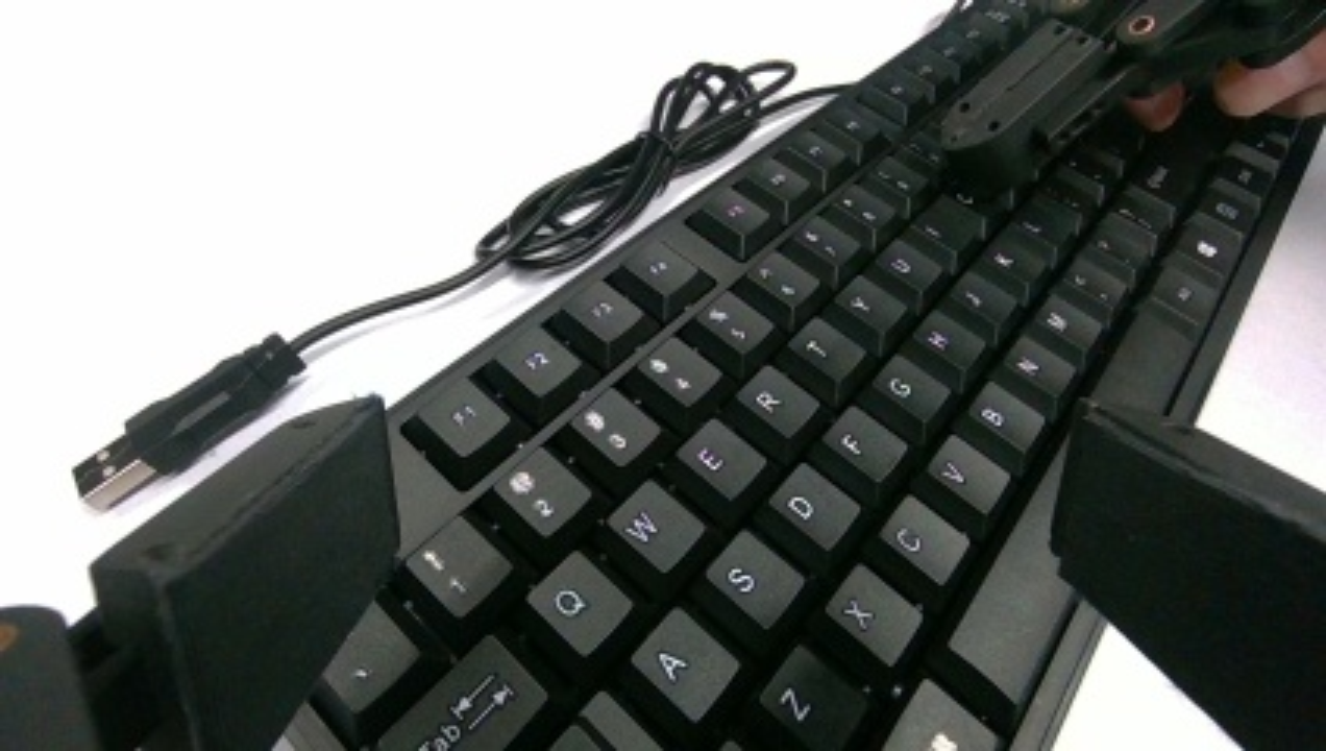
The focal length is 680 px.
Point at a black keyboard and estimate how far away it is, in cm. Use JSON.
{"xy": [730, 464], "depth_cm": 13.0}
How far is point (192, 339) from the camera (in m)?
0.157
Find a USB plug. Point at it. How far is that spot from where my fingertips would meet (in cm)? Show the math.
Where the fingertips would meet: pixel (724, 414), depth ≈ 11.2 cm
USB plug: pixel (186, 420), depth ≈ 13.6 cm
Ahead = object depth - fingertip depth = 13.6 - 11.2 = 2.4 cm
Right of the fingertips ≈ -10.7 cm
Down from the fingertips ≈ 0.3 cm
Total distance = √(ahead² + right² + down²) = √(2.4² + (-10.7)² + 0.3²) = 11.0 cm
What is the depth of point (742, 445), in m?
0.132
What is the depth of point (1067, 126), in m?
0.168
